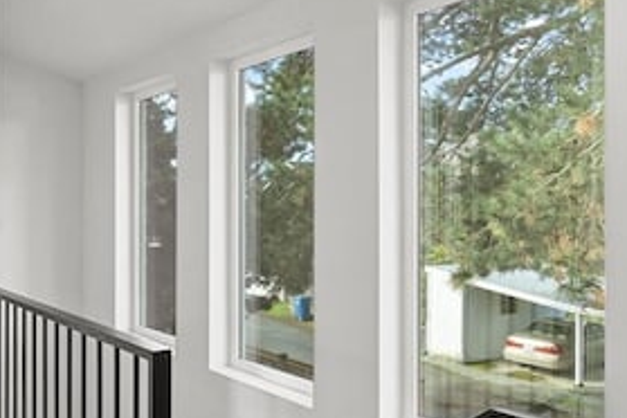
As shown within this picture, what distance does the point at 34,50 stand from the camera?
4.28 m

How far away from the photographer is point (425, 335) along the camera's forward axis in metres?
2.66

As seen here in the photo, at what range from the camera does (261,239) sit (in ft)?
11.2

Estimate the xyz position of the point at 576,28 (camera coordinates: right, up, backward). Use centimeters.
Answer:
(72, 51, -225)

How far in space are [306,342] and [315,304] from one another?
312mm

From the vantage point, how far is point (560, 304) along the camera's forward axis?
229 centimetres

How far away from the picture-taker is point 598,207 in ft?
7.14

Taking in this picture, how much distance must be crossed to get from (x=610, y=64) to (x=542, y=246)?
58 cm

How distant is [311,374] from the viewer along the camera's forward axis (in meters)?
3.11

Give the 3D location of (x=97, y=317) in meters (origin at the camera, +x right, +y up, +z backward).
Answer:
(-1.39, -0.70, -4.53)

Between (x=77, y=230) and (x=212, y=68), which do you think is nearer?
(x=212, y=68)

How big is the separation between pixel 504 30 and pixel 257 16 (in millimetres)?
1145

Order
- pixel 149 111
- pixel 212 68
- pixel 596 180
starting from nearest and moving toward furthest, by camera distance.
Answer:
pixel 596 180 → pixel 212 68 → pixel 149 111

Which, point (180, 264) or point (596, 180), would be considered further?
point (180, 264)

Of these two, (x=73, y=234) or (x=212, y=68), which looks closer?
(x=212, y=68)

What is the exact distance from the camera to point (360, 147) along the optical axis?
2.69 meters

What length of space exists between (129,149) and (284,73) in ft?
5.05

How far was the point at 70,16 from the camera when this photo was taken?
368 centimetres

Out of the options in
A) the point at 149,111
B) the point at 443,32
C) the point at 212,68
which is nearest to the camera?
the point at 443,32

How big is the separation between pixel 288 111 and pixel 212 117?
18.3 inches

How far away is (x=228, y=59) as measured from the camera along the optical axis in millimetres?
3500

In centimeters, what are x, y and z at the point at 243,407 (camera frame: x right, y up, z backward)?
(-32, -89, -324)

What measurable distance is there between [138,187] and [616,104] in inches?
119
